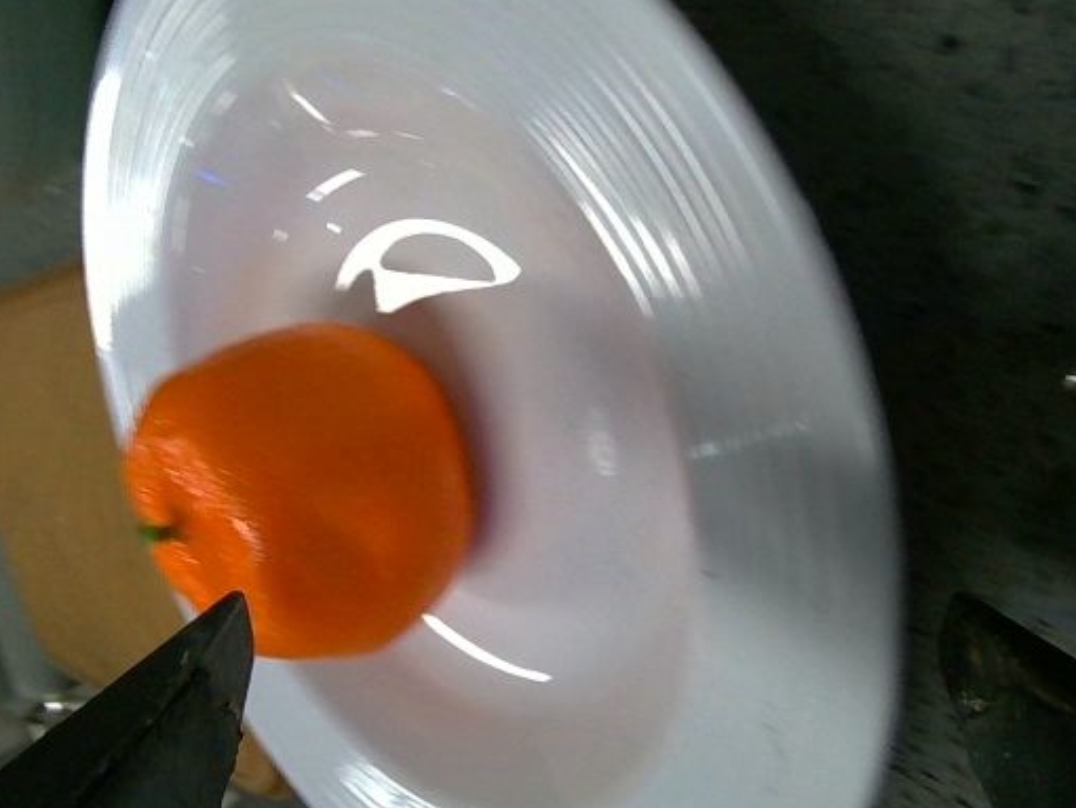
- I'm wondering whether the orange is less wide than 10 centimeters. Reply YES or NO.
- YES
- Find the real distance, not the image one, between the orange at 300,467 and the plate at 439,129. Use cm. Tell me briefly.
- roughly 6.6 centimeters
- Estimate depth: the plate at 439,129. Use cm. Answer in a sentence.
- The camera is 14.9 centimeters from the plate at 439,129.
